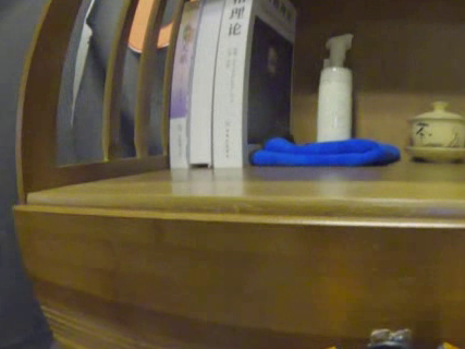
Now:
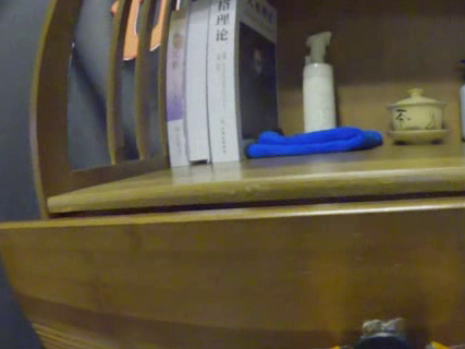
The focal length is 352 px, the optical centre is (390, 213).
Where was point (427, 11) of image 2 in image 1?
[457, 19]
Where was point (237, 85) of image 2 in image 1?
[247, 85]
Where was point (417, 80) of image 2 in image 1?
[441, 92]
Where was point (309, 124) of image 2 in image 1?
[322, 133]
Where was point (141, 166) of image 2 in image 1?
[137, 165]
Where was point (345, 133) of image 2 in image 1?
[360, 146]
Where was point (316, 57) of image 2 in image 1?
[335, 60]
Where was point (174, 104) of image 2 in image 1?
[179, 100]
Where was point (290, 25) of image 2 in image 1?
[310, 25]
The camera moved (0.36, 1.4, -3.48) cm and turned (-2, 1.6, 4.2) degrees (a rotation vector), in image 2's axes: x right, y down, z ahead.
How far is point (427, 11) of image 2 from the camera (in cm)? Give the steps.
Same point in image 1: (457, 19)
Lens distortion: too large to triangulate
Estimated depth ≈ 45.0 cm
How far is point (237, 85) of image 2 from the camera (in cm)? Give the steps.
Same point in image 1: (247, 85)
Lens distortion: too large to triangulate
Estimated depth ≈ 34.8 cm
